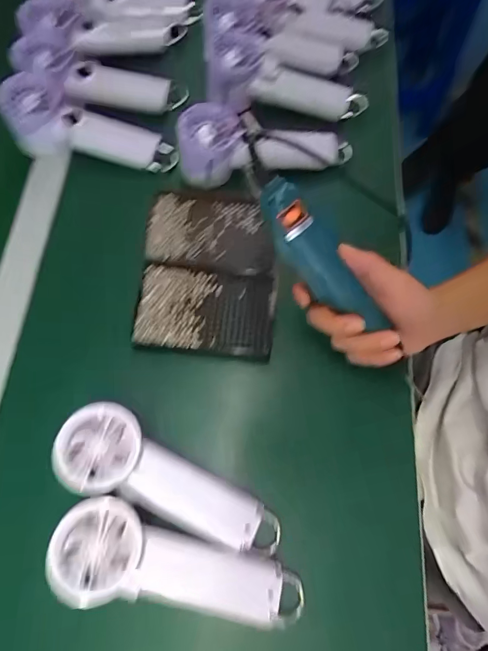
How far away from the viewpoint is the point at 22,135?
466 millimetres

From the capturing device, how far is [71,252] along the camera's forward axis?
2.077 feet

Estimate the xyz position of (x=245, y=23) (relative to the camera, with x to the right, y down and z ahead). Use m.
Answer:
(0.002, -0.373, 0.501)

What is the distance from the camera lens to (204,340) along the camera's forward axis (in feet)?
1.316

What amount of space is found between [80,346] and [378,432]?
576 millimetres

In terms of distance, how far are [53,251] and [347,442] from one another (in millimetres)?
516

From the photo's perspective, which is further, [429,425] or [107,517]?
[429,425]

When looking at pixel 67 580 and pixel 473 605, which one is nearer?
pixel 67 580

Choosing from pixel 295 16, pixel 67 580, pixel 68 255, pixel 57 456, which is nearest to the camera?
pixel 67 580

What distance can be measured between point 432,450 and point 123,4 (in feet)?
2.214

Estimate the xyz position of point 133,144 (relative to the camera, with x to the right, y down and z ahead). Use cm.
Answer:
(-13.3, -21.8, 49.0)

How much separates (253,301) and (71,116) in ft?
1.008

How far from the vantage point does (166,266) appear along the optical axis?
424 mm

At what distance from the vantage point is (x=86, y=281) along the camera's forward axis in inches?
27.25

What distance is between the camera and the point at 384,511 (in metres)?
0.490

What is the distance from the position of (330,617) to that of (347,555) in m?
0.066

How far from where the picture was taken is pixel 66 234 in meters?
0.598

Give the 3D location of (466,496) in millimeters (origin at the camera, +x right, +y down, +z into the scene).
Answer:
(225, 172, 409)

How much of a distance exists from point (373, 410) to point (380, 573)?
18.3 cm

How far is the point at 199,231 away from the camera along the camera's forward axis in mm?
444

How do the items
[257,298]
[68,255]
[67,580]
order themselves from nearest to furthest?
[67,580], [257,298], [68,255]

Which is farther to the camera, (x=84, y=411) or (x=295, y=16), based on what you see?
(x=295, y=16)

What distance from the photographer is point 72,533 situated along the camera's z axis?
30.2 cm
